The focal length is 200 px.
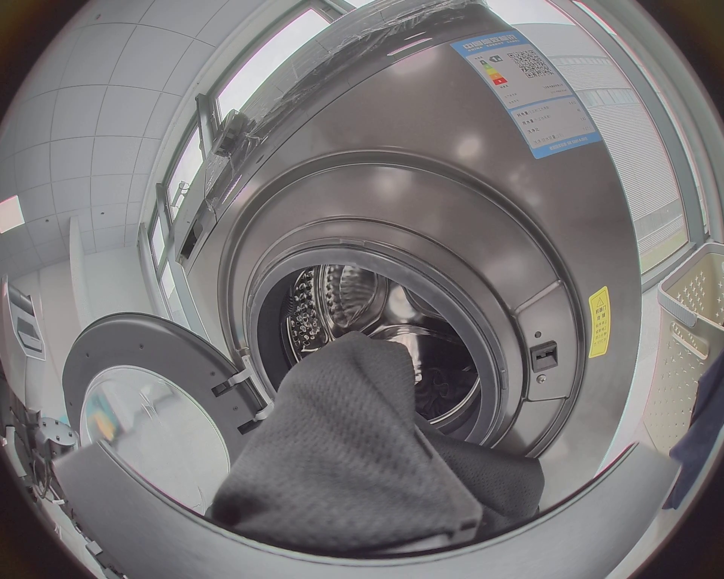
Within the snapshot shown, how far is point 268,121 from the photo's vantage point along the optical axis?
5.55 inches

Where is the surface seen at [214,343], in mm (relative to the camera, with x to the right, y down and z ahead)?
(-296, 107, 326)

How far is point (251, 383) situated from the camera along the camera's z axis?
0.958 ft

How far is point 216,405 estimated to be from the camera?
23.6cm

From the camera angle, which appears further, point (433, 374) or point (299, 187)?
point (433, 374)

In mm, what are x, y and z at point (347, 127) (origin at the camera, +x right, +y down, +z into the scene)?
(-12, -124, 123)

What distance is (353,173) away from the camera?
13.9 centimetres

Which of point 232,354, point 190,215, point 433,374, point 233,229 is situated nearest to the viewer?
point 233,229

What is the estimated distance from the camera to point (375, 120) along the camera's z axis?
0.375 ft

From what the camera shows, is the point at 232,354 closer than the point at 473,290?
No

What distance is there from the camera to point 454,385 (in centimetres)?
28.7

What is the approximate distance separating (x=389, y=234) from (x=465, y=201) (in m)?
0.058

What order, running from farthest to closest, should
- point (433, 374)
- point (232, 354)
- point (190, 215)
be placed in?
point (433, 374) > point (232, 354) > point (190, 215)

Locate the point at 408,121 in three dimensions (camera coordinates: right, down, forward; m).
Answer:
(0.031, -0.115, 0.107)

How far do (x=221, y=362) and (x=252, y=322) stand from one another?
0.111 meters

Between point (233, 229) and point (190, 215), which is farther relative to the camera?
point (190, 215)

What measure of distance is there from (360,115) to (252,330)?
0.272 m

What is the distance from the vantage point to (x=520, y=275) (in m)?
0.111

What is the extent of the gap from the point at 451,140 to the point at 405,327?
412mm

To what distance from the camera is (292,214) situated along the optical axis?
176 millimetres

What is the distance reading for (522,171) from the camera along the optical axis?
0.291 ft

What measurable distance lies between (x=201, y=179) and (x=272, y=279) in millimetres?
216

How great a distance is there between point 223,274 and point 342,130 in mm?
241
